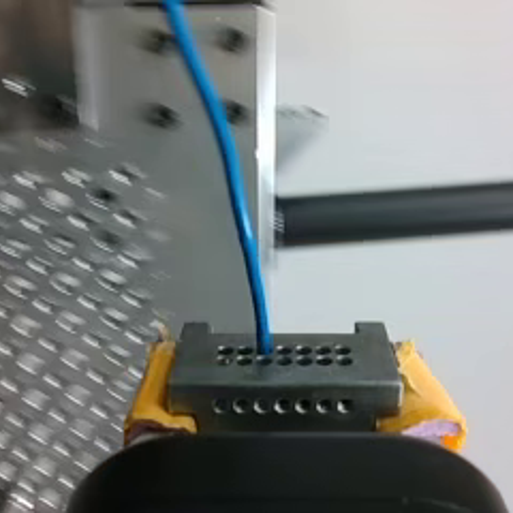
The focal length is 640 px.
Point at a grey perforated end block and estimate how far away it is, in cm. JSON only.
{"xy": [323, 385], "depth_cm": 10.9}
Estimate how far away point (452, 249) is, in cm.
35.5
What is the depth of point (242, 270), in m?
0.306
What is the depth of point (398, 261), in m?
0.354
